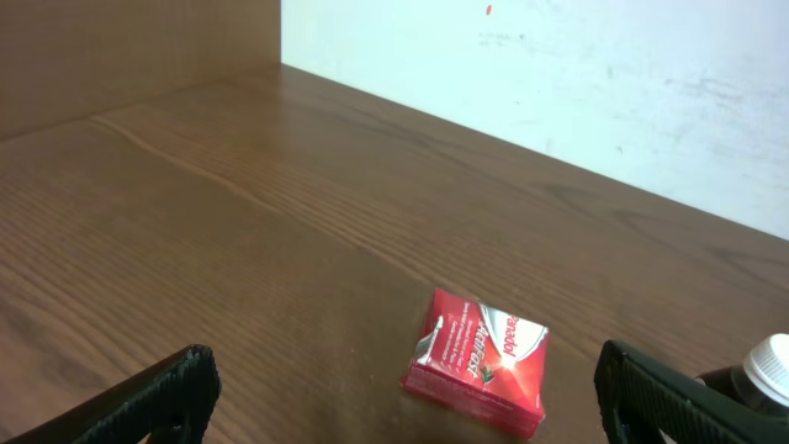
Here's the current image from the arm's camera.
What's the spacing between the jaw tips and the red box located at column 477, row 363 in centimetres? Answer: 17.0
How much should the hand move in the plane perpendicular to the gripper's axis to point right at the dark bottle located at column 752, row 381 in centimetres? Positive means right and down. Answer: (+17.4, +8.3)
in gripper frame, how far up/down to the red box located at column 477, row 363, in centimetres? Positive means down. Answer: +11.5
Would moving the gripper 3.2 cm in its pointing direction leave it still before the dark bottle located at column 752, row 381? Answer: yes
